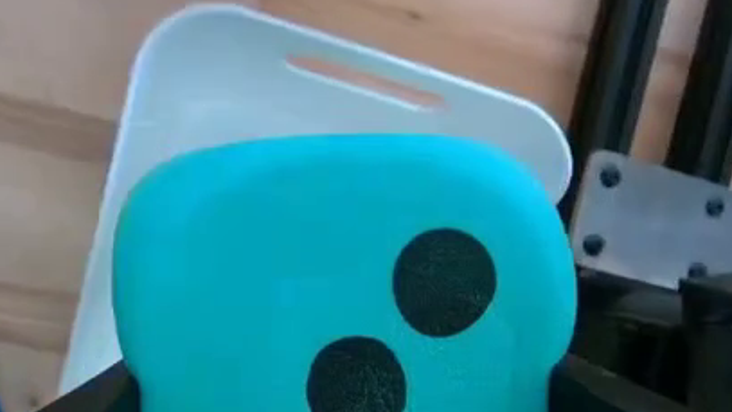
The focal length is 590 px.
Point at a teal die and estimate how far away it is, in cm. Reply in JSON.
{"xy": [346, 281], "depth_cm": 9.0}
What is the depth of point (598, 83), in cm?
26.2
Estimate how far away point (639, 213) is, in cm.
25.9
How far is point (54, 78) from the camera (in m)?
0.24
